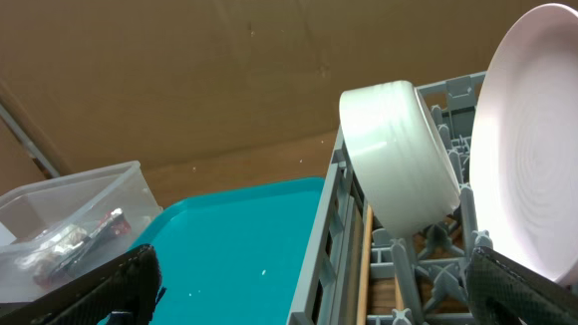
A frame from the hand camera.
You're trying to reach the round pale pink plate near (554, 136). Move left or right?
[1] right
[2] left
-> [1] right
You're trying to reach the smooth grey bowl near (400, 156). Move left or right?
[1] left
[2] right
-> [2] right
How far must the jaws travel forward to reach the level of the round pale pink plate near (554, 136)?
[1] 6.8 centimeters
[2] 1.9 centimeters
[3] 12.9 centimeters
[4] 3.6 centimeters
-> [3] 12.9 centimeters
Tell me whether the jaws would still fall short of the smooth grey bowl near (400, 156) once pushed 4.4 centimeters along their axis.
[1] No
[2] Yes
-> [2] Yes
